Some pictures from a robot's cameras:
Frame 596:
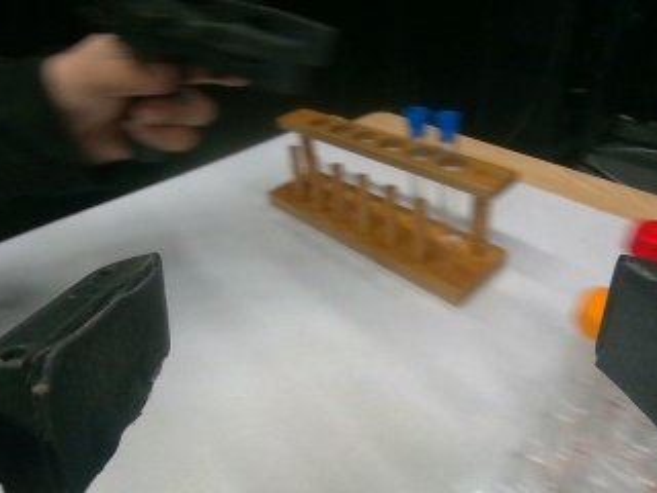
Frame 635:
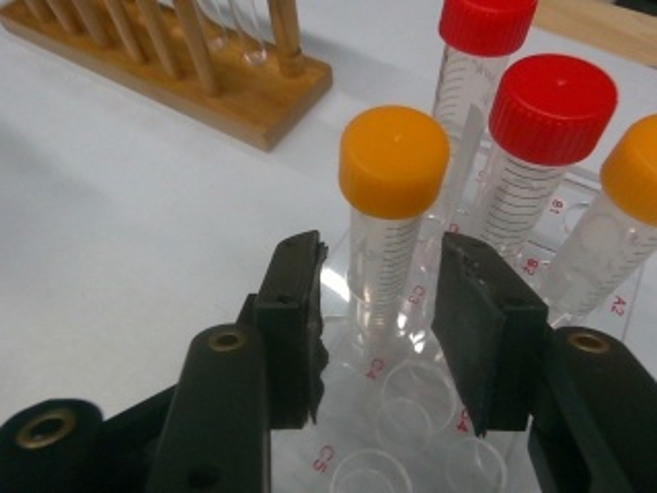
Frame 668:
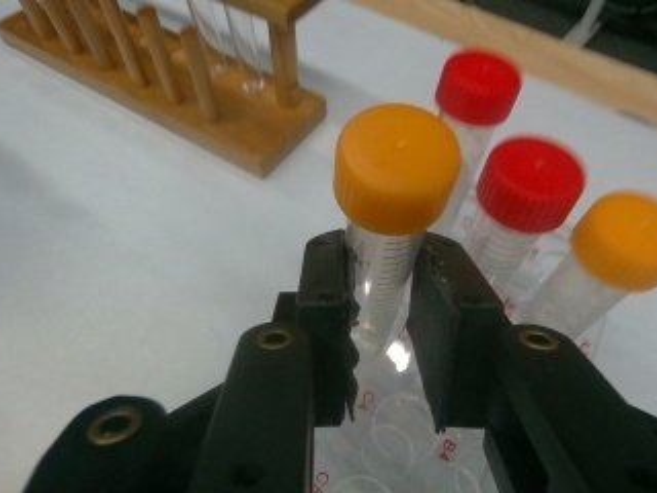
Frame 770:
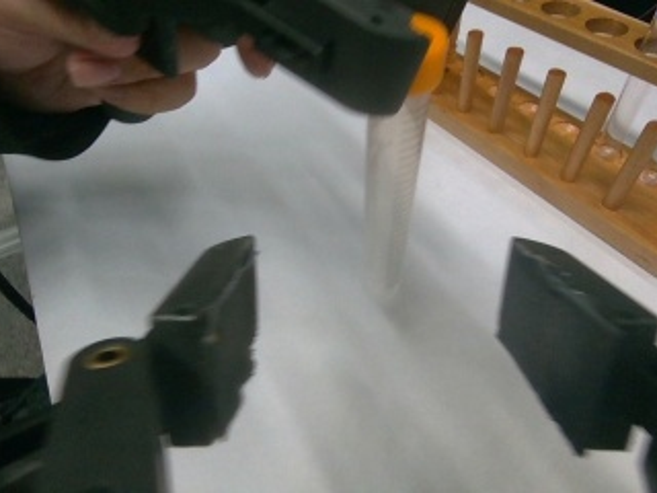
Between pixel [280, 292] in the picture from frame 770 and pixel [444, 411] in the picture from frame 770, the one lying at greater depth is pixel [280, 292] in the picture from frame 770.
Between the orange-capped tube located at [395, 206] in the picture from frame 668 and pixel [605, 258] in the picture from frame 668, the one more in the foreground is the orange-capped tube located at [395, 206] in the picture from frame 668.
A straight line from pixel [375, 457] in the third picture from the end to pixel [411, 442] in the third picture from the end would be 1.5cm long.
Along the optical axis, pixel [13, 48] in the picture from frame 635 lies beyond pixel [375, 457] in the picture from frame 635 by 15.3cm.
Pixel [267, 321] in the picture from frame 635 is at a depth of 7.3cm.
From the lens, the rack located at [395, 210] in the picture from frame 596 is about 34.9cm away.
